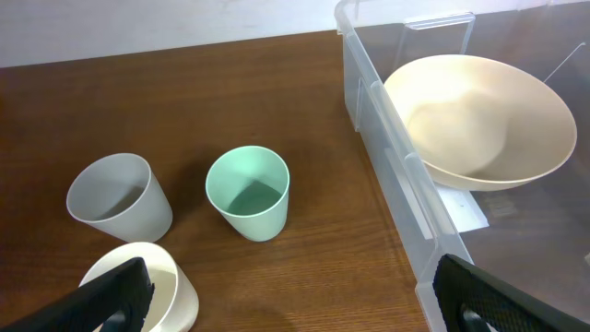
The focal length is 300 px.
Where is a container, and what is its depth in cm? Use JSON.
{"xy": [527, 33], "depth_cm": 39.5}
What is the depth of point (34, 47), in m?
0.535
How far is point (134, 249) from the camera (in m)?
0.242
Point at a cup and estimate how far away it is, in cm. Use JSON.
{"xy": [115, 201], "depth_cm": 32.8}
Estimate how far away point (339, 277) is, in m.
0.298
